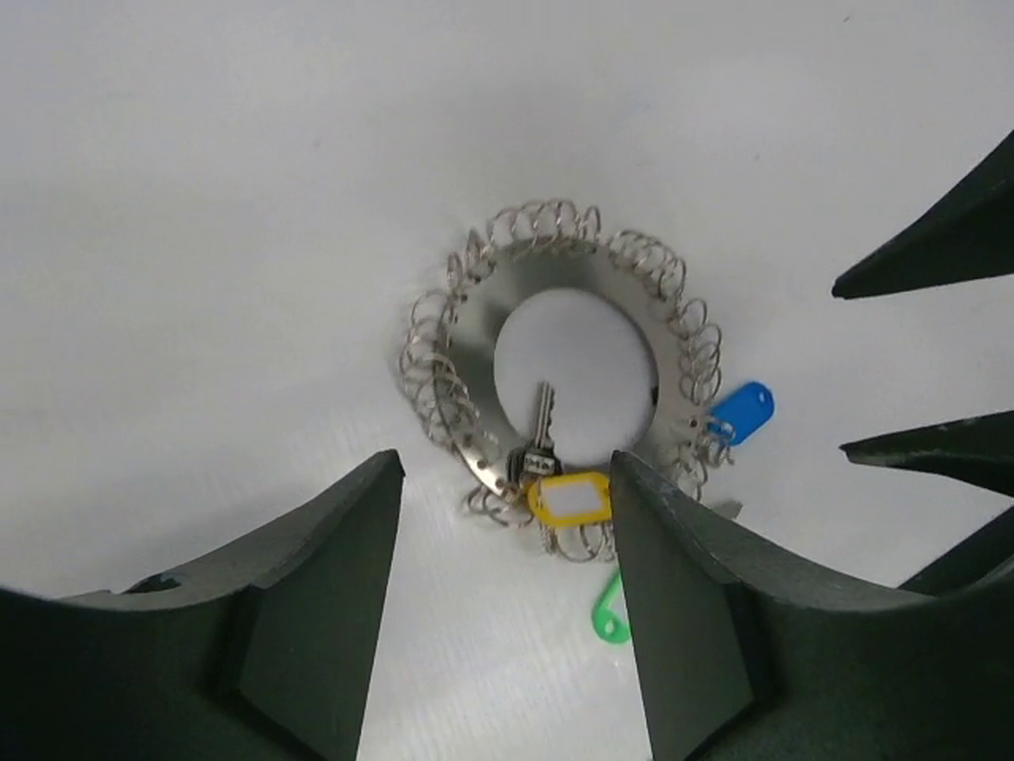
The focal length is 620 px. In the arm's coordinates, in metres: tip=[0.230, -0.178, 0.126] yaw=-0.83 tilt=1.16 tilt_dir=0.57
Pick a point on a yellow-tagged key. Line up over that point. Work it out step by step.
Yellow-tagged key: at (567, 500)
Spot straight below the gripper: (404, 495)
Gap right in the image ≈ 0.069 m
Gap up in the image ≈ -0.001 m
Image right, in the arm's axes = (cos(yaw), sin(yaw)) = (cos(-0.83), sin(-0.83)) = (0.675, -0.738)
Image up, in the arm's axes = (-sin(yaw), cos(yaw)) = (0.738, 0.675)
Move = gap right × image right + gap up × image up = 0.069 × (0.675, -0.738) + (-0.001) × (0.738, 0.675) = (0.046, -0.052) m
Target = tip + move = (0.230, -0.178) + (0.046, -0.052) = (0.276, -0.230) m
Distance to move = √(0.046² + (-0.052)²) = 0.069 m
Lined up before the move (within 0.02 m)? 0.069 ≥ 0.02, so no
